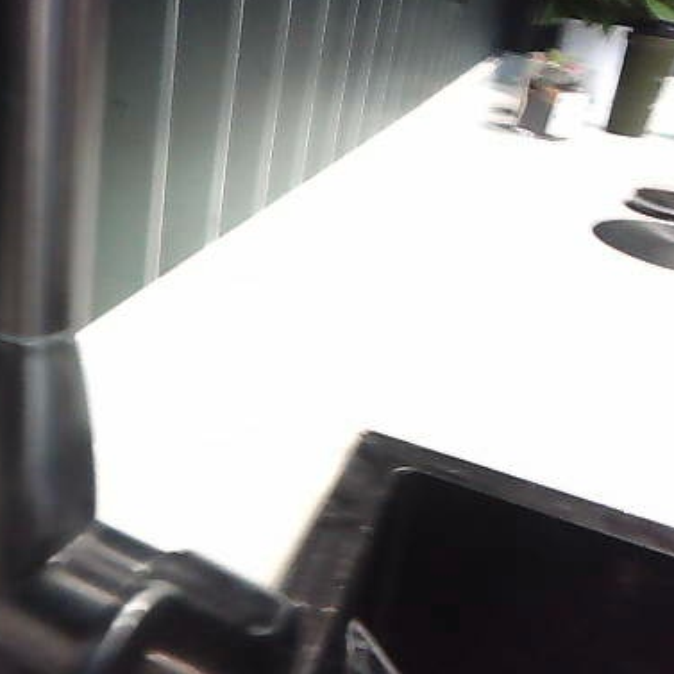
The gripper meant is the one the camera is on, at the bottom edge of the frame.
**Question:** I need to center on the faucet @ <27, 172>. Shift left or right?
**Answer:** Left

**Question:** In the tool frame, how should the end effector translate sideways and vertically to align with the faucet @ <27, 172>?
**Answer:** 28 mm to the left, then 31 mm up

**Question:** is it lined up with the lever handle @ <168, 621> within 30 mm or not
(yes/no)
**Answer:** No

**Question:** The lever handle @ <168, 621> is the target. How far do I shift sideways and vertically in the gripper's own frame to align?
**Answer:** 2 mm to the left, then 60 mm down

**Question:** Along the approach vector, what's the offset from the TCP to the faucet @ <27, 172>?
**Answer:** 86 mm

